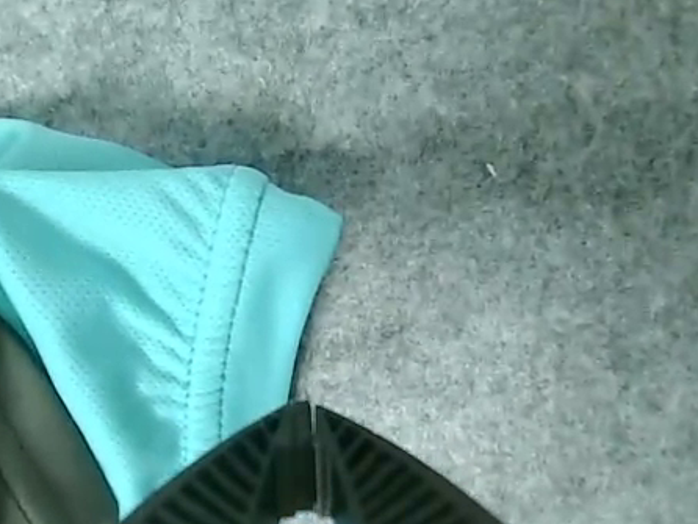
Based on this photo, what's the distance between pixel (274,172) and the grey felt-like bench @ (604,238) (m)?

0.083 meters

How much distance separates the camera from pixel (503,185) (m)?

0.173 meters

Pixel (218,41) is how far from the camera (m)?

0.175 meters

